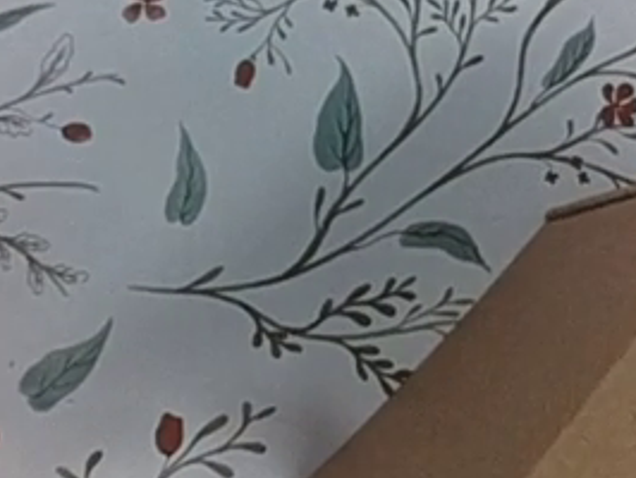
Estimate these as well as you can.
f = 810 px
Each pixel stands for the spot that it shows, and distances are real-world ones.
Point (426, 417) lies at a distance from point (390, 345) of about 4 centimeters.
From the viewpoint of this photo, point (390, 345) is 22 centimeters away.
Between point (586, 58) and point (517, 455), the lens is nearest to point (517, 455).
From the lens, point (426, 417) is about 18 centimeters away.
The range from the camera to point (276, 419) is 22 centimeters.
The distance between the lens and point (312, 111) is 23 centimeters.
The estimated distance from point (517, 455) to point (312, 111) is 13 centimeters.
